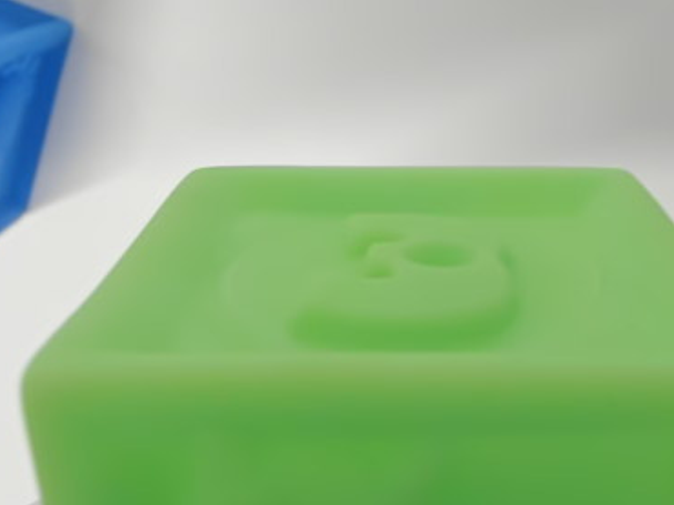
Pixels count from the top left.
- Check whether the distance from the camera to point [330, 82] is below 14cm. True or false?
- False
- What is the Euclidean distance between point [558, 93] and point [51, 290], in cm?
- 14.4cm
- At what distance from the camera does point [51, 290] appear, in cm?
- 25.9cm
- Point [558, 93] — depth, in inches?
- 8.9in
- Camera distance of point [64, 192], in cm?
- 24.8cm
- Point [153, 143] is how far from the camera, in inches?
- 9.5in
